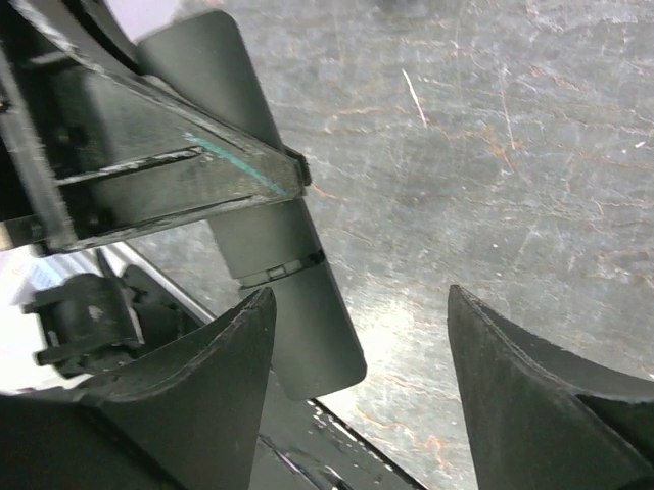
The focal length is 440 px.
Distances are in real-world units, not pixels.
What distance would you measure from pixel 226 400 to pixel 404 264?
339 millimetres

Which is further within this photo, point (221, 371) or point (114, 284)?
point (114, 284)

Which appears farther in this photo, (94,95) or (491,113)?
(491,113)

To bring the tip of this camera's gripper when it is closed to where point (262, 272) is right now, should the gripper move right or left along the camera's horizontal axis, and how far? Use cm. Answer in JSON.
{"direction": "left", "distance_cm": 3.7}

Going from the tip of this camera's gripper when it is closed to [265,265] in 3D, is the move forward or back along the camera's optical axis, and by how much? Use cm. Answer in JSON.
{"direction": "forward", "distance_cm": 2.6}

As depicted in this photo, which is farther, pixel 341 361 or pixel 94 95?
pixel 341 361

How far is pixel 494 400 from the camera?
0.10 m

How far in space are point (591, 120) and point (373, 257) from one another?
0.23m

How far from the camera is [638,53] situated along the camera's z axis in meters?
0.36

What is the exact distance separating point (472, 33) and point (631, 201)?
0.22 metres

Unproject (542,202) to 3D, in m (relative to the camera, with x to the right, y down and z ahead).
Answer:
(0.193, -0.038, 0.379)

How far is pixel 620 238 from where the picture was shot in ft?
1.15

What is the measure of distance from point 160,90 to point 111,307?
31.0 cm

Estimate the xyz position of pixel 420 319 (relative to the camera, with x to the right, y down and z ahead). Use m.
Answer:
(0.089, 0.070, 0.410)

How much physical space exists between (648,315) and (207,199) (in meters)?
0.35

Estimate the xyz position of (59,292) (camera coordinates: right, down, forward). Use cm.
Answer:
(-23.0, 4.1, 40.1)

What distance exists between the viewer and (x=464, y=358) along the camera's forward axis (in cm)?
12.3

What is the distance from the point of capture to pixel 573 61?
0.39 m

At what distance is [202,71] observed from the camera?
0.521 ft

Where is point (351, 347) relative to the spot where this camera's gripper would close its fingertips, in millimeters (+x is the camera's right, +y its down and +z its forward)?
(-1, 26, 39)

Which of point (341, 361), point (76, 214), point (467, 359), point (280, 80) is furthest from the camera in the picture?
point (280, 80)

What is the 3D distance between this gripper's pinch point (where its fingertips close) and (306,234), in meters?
0.04

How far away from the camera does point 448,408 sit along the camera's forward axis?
387 mm

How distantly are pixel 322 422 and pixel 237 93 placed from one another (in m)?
0.36

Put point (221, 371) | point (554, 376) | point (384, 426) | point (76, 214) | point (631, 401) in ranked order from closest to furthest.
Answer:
point (631, 401) → point (554, 376) → point (221, 371) → point (76, 214) → point (384, 426)

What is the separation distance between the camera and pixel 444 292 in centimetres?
40.5

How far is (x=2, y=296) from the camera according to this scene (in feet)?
2.16
